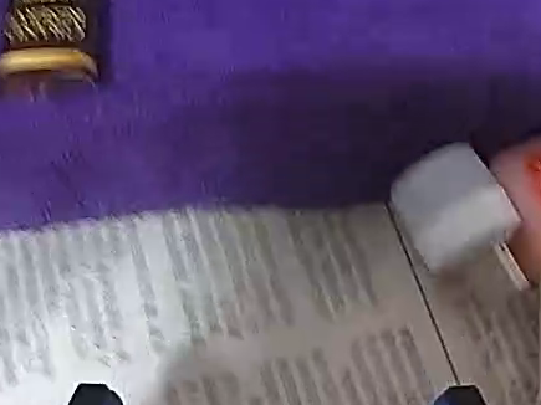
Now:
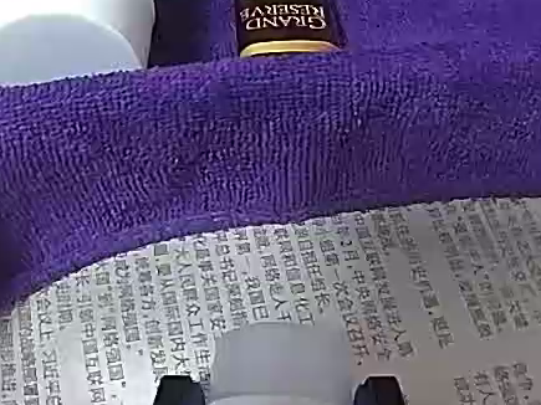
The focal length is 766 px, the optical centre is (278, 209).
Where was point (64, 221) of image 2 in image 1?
out of view
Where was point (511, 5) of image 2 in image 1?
out of view
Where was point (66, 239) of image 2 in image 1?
out of view
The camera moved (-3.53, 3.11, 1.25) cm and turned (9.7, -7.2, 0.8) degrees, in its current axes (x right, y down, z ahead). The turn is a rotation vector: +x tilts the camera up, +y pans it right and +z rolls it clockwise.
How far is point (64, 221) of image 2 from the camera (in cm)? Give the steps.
Match in image 1: out of view, so can't triangulate
Depth by eye ≈ 13.6 cm
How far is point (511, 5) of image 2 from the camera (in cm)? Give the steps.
Match in image 1: out of view, so can't triangulate
Depth by eye ≈ 19.7 cm
